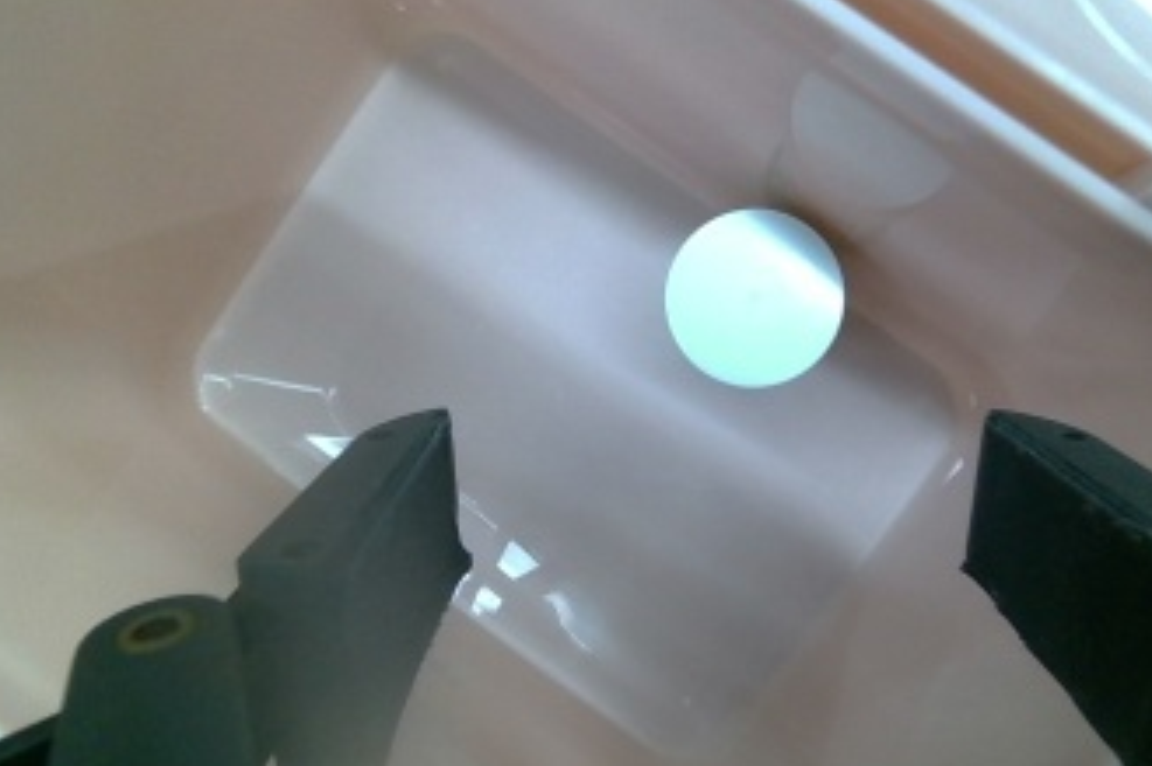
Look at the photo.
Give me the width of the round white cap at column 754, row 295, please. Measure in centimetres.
4.0 centimetres
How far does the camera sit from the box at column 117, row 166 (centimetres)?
17.6 centimetres
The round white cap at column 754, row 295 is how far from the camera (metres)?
0.170 metres
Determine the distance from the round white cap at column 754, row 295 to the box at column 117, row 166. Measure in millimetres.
151 millimetres
